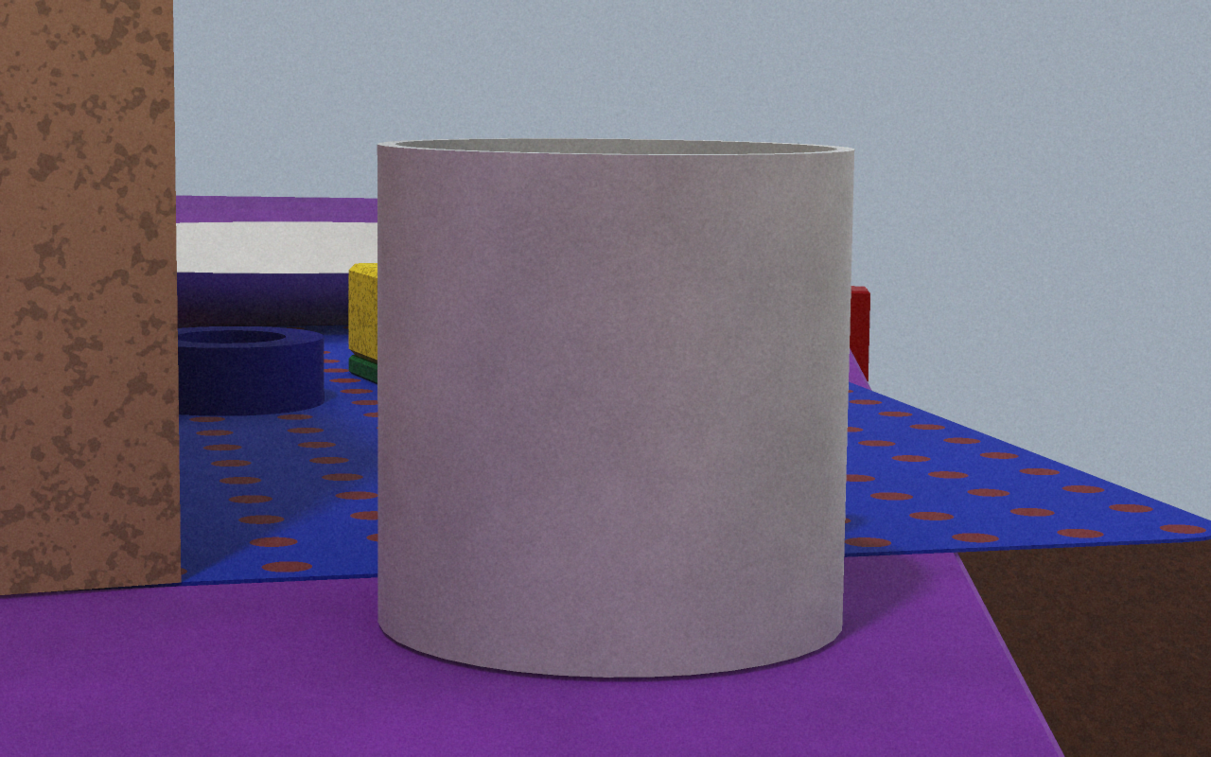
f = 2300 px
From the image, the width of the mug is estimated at 79 millimeters.
